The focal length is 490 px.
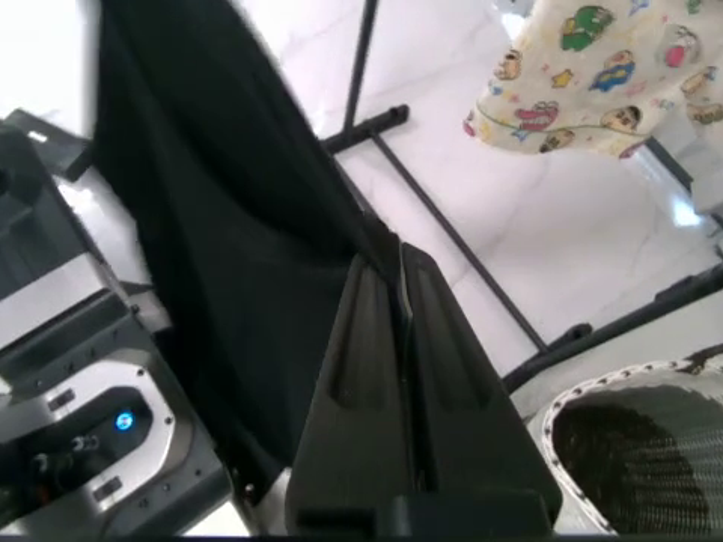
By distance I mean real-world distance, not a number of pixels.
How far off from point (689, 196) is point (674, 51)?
1029 millimetres

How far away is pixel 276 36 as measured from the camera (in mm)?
1385

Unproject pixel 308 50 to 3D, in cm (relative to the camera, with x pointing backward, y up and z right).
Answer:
(-138.8, 63.0, -15.4)

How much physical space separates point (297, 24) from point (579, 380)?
4.012 ft

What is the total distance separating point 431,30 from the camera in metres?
1.493

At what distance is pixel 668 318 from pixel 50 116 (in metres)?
1.602

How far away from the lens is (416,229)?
3.951 feet

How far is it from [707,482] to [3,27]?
1930 mm

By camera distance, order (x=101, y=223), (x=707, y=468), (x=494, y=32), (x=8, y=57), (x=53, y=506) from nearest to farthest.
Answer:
(x=53, y=506)
(x=707, y=468)
(x=101, y=223)
(x=8, y=57)
(x=494, y=32)

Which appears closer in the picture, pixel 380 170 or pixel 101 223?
pixel 101 223

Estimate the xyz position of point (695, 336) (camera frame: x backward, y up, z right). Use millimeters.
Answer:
(-1207, -161, 818)

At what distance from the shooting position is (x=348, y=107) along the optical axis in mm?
1143

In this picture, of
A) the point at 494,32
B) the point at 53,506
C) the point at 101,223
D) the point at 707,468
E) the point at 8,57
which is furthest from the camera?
the point at 494,32

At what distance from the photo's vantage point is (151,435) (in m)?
0.486

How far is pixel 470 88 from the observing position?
1.420m

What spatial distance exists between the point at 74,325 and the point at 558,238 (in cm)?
110.8

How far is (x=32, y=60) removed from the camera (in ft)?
4.064

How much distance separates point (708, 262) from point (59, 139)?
1652 mm

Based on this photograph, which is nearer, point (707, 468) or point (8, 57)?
point (707, 468)

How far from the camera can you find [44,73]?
1230mm

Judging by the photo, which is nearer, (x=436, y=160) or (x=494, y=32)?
(x=436, y=160)

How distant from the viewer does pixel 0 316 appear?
1.663 ft

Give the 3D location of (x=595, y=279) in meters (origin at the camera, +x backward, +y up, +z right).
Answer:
(-1.228, -0.021, 0.583)
